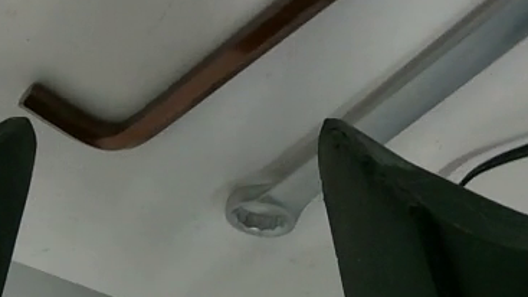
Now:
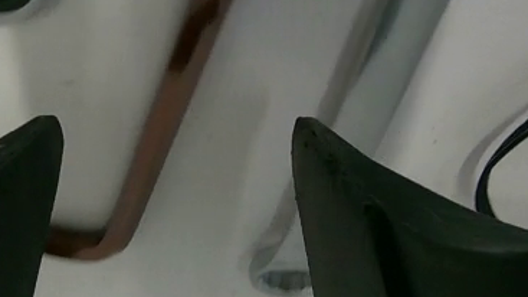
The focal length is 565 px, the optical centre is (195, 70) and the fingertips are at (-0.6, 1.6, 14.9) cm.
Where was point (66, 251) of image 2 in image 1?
[88, 136]
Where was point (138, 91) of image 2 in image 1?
[237, 13]
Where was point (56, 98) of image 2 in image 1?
out of view
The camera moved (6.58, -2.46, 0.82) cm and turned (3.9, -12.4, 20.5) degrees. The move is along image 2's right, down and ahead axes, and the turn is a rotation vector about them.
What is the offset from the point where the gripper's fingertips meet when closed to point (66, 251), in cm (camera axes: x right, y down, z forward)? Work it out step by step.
Match in image 1: (88, 136)
Lens distortion: small
Without the rotation = (88, 136) rotated by (-3.9, 12.4, -20.5) degrees = (245, 185)
Parallax in x = 245 − 66 = 179 px
Pixels from centre = 245 − 195 = 50 px
Depth = (focal length × move right − pixels from centre × move ahead) ÷ parallax = (565 × 6.58 − 50 × 0.82) ÷ 179 = (3717.7 − 41) ÷ 179 = 3676.7 ÷ 179 = 20.5 cm
Right of the camera = (x − centre x) × depth ÷ focal length = (66 − 195) × 20.5 ÷ 565 = -4.7 cm
Down from the camera = (y − centre y) × depth ÷ focal length = (251 − 70) × 20.5 ÷ 565 = 6.6 cm
Offset = (right, down, depth) − fingertips = (-4.7, 6.6, 20.5) − (-0.6, 1.6, 14.9) = (-4.1, 5.0, 5.6) cm
Between the fingers? no
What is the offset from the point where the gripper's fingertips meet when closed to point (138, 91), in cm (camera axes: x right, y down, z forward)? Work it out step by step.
Match in image 1: (237, 13)
Lens distortion: small
Without the rotation = (237, 13) rotated by (-3.9, 12.4, -20.5) degrees = (344, 16)
Parallax in x = 344 − 138 = 206 px
Pixels from centre = 344 − 195 = 149 px
Depth = (focal length × move right − pixels from centre × move ahead) ÷ parallax = (565 × 6.58 − 149 × 0.82) ÷ 206 = (3717.7 − 122.18) ÷ 206 = 3595.52 ÷ 206 = 17.5 cm
Right of the camera = (x − centre x) × depth ÷ focal length = (138 − 195) × 17.5 ÷ 565 = -1.8 cm
Down from the camera = (y − centre y) × depth ÷ focal length = (91 − 70) × 17.5 ÷ 565 = 0.7 cm
Offset = (right, down, depth) − fingertips = (-1.8, 0.7, 17.5) − (-0.6, 1.6, 14.9) = (-1.2, -0.9, 2.6) cm
Between the fingers? no
